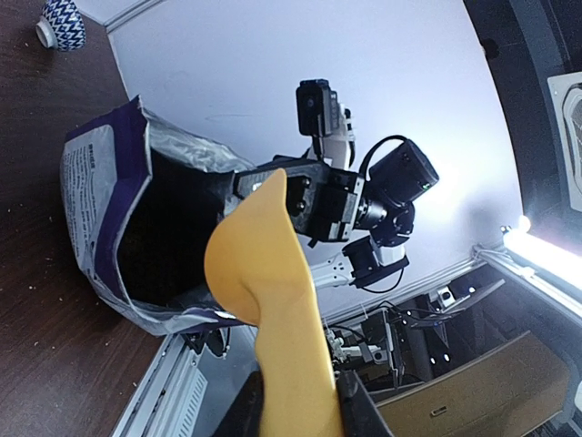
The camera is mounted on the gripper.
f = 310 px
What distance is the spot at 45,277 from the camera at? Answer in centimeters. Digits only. 26.7
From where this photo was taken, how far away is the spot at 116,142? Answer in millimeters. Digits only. 192
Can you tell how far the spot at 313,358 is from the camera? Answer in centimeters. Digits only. 8.2
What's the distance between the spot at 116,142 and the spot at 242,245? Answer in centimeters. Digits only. 15.1
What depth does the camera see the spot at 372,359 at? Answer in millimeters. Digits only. 913
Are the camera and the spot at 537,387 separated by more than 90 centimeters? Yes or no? Yes.
